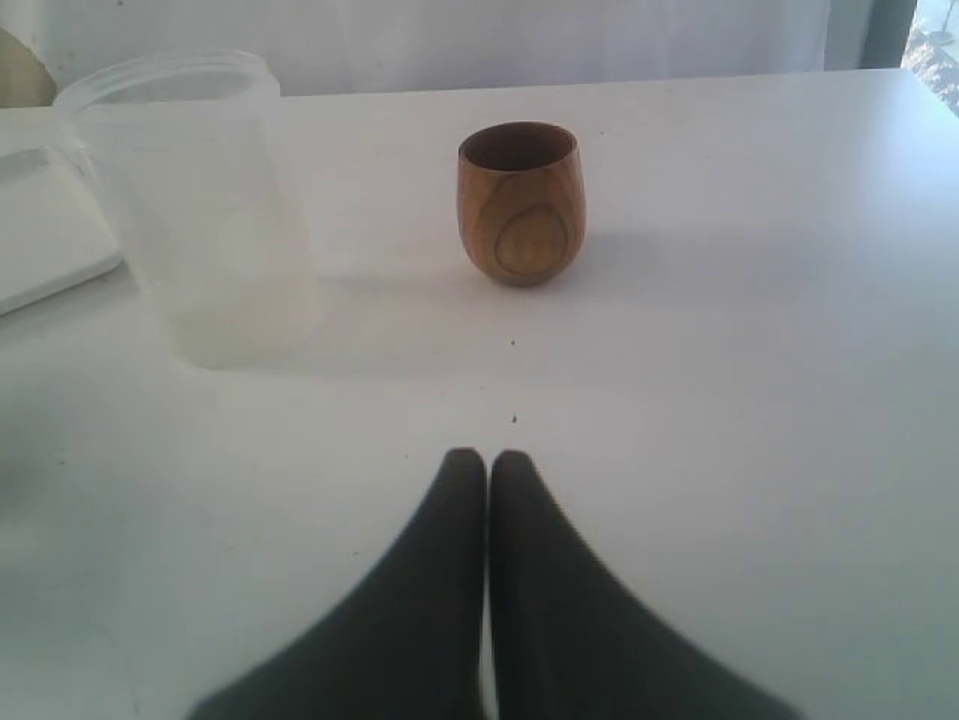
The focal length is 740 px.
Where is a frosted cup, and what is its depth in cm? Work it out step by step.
Position in the image: (171, 135)
Edge pixels: (115, 229), (292, 186)
Size in the image = sqrt((292 - 115)**2 + (229 - 186)**2) = 182 px
Physical size ~ 8.9 cm
Distance = focal length * physical size / size in the image = 740 * 8.9 / 182 = 36.2 cm
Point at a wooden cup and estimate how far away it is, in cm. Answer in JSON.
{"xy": [520, 201], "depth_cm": 41.9}
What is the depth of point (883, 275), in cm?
44.9
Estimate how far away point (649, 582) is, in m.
0.295
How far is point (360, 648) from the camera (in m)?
0.065
